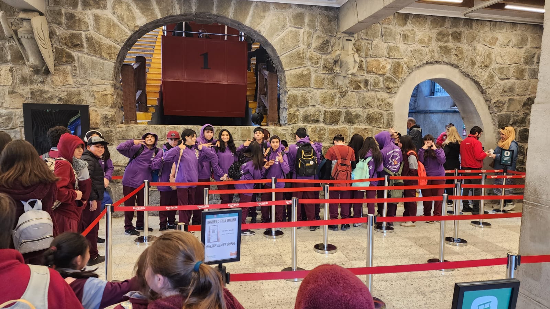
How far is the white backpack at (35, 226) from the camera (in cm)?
233.6
